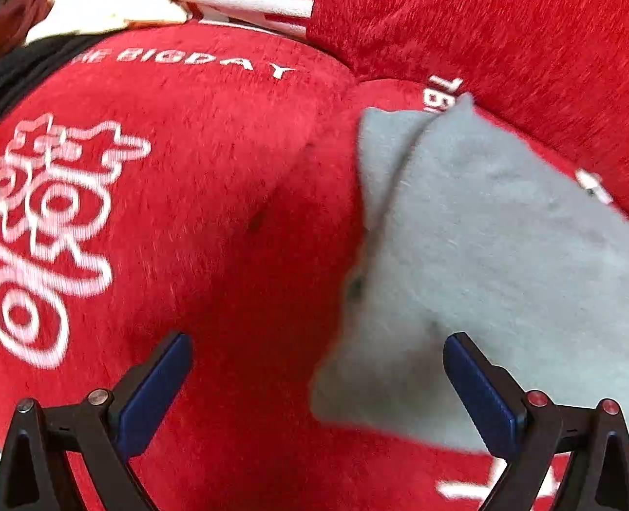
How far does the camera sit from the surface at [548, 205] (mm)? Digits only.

192

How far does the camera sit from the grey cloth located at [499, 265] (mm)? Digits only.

141

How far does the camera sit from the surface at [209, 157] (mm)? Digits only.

187

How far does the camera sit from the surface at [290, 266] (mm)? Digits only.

168

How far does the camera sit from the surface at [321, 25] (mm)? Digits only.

263

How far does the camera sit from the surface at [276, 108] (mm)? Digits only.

231

